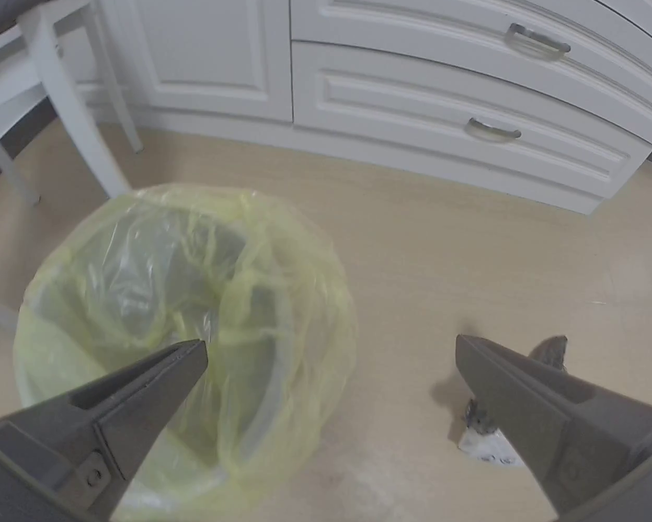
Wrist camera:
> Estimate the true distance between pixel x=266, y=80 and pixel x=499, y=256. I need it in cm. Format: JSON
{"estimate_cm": 57.2}
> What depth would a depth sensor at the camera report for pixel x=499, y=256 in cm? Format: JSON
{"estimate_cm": 48.4}
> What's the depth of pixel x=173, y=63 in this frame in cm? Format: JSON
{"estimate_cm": 42.8}
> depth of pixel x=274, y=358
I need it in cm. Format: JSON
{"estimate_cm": 16.3}
